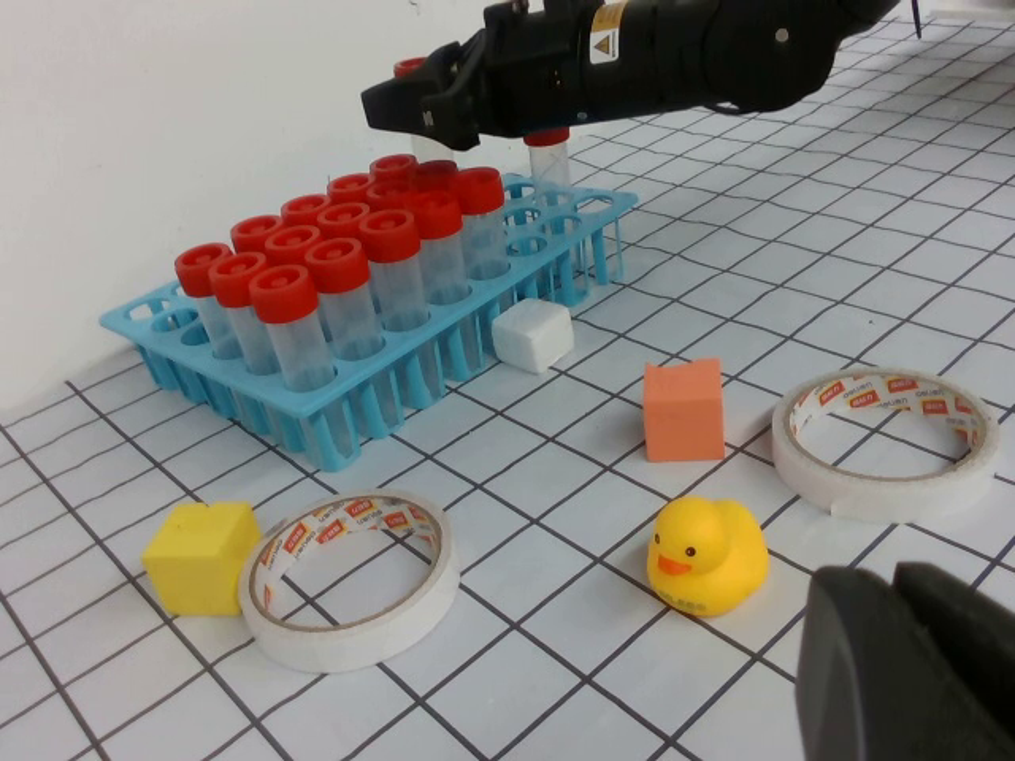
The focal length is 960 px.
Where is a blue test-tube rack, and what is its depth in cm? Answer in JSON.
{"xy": [555, 238], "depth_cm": 59.5}
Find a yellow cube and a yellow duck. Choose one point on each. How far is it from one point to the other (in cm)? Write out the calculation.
Yellow cube: pixel (195, 555), depth ≈ 40.5 cm
Yellow duck: pixel (706, 546), depth ≈ 37.5 cm
Difference across the image ≈ 20.8 cm
Depth difference = 40.5 - 37.5 = 3.0 cm
Straight-line distance = √(difference across the image² + depth difference²) = √(20.8² + 3.0²) = 21.0 cm
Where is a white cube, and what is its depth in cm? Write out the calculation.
Location: (533, 333)
Opposite edges: (492, 336), (573, 336)
Span in pixels = 573 - 492 = 81 px
True span ≈ 4.8 cm
Depth = focal length · true span / span in pixels = 960 · 4.8 / 81 = 56.9 cm
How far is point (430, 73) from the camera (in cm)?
46.3
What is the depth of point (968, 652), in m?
0.093
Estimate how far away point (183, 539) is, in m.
0.415
